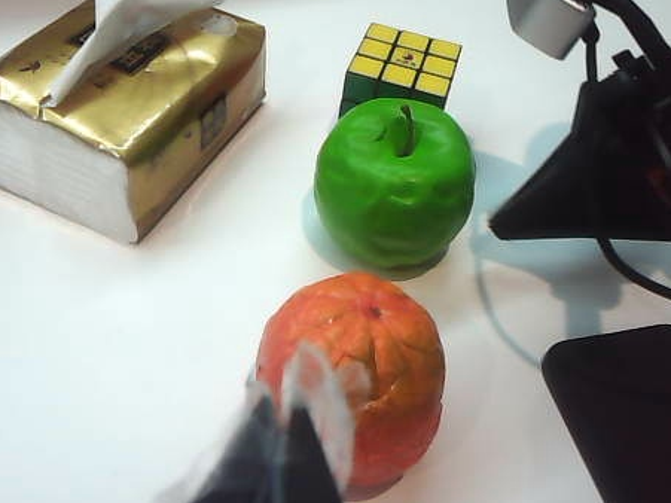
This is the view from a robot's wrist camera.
(1) If things can only be pushed rightward in the camera's view, which of the wrinkly orange-red orange at column 354, row 369 or the gold tissue pack should be pushed to widen the gap between them?
Solution: the wrinkly orange-red orange
(2) If the gold tissue pack were nudged toward the picture's centre line, which way would it travel, left or right?
Solution: right
